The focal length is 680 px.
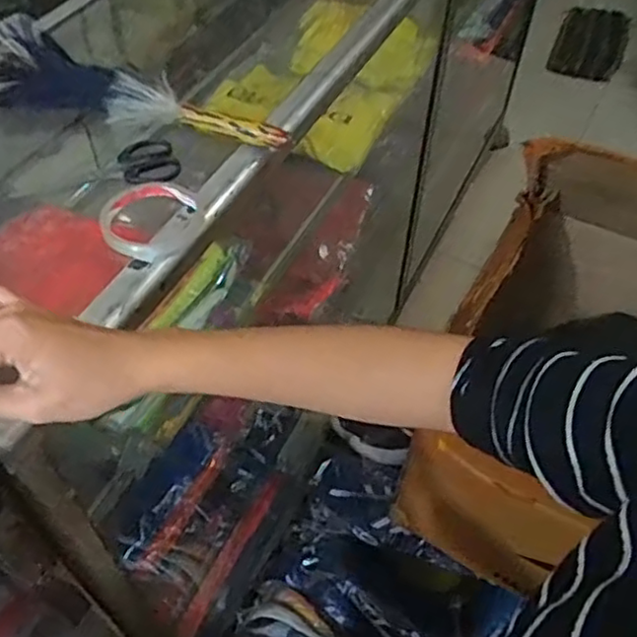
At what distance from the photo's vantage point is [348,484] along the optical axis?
1.30 meters

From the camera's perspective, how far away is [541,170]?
95.1cm

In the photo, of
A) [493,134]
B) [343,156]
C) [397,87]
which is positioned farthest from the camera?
[493,134]

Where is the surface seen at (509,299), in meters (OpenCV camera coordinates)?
(0.350, -0.035, 1.238)

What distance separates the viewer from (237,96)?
104.8 cm

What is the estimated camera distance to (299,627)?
1133 millimetres

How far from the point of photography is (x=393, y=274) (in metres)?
1.69

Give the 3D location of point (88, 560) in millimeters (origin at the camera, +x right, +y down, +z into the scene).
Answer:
(-216, 227, 633)

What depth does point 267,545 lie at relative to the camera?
1.32 m

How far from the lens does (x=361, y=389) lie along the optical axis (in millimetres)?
440

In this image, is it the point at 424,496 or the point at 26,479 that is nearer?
the point at 26,479

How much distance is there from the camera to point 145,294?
551mm

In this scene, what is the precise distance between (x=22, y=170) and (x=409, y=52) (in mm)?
1506

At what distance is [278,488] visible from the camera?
1322mm

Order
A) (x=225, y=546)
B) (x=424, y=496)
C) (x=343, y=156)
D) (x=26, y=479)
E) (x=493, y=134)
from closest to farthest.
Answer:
(x=26, y=479) → (x=424, y=496) → (x=343, y=156) → (x=225, y=546) → (x=493, y=134)

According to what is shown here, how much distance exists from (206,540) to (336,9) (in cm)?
95.8

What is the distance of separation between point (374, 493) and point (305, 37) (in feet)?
2.70

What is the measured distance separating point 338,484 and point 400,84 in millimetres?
738

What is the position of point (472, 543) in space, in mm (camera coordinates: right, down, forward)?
(205, 300, 898)

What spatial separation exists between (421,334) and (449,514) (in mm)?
511

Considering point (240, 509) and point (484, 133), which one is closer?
point (240, 509)

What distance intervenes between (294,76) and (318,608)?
0.93m

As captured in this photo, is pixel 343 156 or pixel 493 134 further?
pixel 493 134
